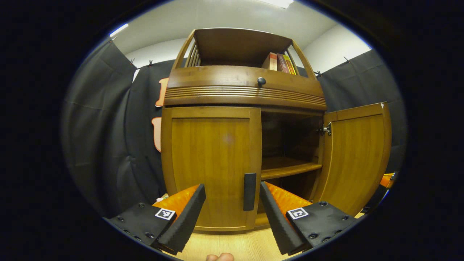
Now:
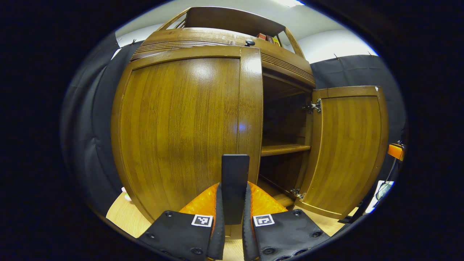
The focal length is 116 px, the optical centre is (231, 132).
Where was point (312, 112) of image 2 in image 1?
[324, 134]
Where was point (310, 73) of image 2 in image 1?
[320, 94]
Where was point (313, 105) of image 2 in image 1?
[324, 128]
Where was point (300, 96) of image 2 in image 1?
[314, 118]
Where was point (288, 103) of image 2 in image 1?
[304, 125]
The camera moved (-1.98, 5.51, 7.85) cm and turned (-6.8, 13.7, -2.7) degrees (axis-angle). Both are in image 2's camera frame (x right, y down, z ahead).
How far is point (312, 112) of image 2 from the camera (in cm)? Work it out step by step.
Match in image 1: (324, 134)
Lens distortion: too large to triangulate
Depth ≈ 30.1 cm
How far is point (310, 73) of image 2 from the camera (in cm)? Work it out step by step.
Match in image 1: (320, 94)
Lens distortion: too large to triangulate
Depth ≈ 28.4 cm
